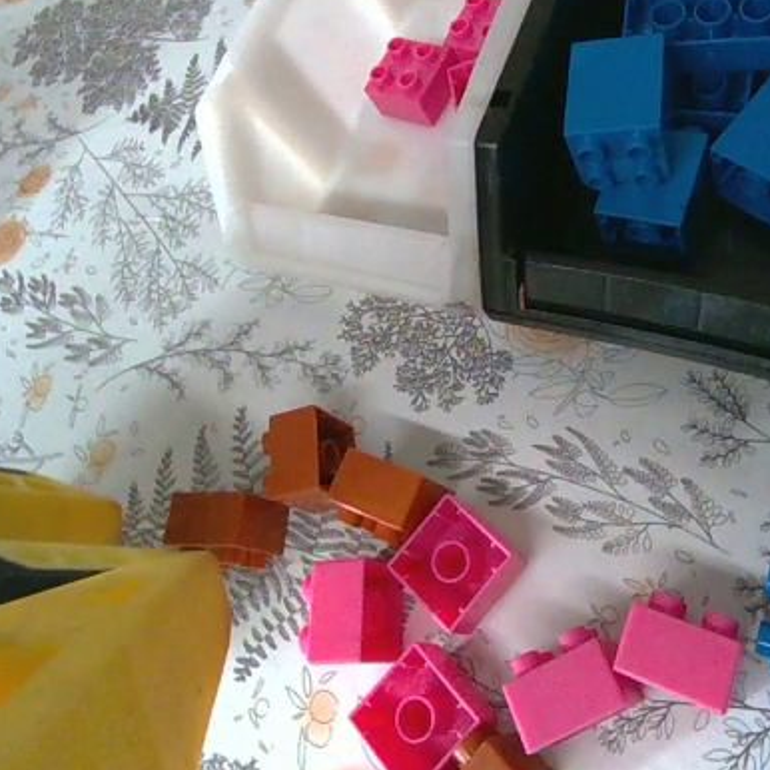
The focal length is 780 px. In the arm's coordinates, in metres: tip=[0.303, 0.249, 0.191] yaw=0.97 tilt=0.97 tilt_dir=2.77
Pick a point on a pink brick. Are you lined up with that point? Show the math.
Pink brick: at (455, 563)
Spot straight below the gripper: (669, 655)
Offset right in the image ≈ -0.066 m
Offset up in the image ≈ 0.030 m
Image right, in the arm's axes = (cos(yaw), sin(yaw)) = (cos(0.97), sin(0.97)) = (0.565, 0.825)
Image up, in the arm's axes = (-sin(yaw), cos(yaw)) = (-0.825, 0.565)
Move = offset right × image right + offset up × image up = -0.066 × (0.565, 0.825) + 0.030 × (-0.825, 0.565) = (-0.062, -0.038) m
New position = tip + move = (0.303, 0.249) + (-0.062, -0.038) = (0.241, 0.211) m
Distance to move = √((-0.062)² + (-0.038)²) = 0.073 m
Lined up (within 0.02 m)? 0.073 ≥ 0.02, so no
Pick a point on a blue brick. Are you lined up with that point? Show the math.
Blue brick: at (739, 18)
Spot straight below the gripper: (669, 655)
Offset right in the image ≈ 0.054 m
Offset up in the image ≈ 0.206 m
Image right, in the arm's axes = (cos(yaw), sin(yaw)) = (cos(0.97), sin(0.97)) = (0.565, 0.825)
Image up, in the arm's axes = (-sin(yaw), cos(yaw)) = (-0.825, 0.565)
Move = offset right × image right + offset up × image up = 0.054 × (0.565, 0.825) + 0.206 × (-0.825, 0.565) = (-0.139, 0.161) m
New position = tip + move = (0.303, 0.249) + (-0.139, 0.161) = (0.164, 0.410) m
Distance to move = √((-0.139)² + 0.161²) = 0.213 m
Lined up (within 0.02 m)? 0.213 ≥ 0.02, so no
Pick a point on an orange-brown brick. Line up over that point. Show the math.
Orange-brown brick: at (304, 441)
Spot straight below the gripper: (669, 655)
Offset right in the image ≈ -0.119 m
Offset up in the image ≈ 0.073 m
Image right, in the arm's axes = (cos(yaw), sin(yaw)) = (cos(0.97), sin(0.97)) = (0.565, 0.825)
Image up, in the arm's axes = (-sin(yaw), cos(yaw)) = (-0.825, 0.565)
Move = offset right × image right + offset up × image up = -0.119 × (0.565, 0.825) + 0.073 × (-0.825, 0.565) = (-0.127, -0.057) m
New position = tip + move = (0.303, 0.249) + (-0.127, -0.057) = (0.176, 0.192) m
Distance to move = √((-0.127)² + (-0.057)²) = 0.139 m
Lined up to begin with (within 0.02 m)? 0.139 ≥ 0.02, so no
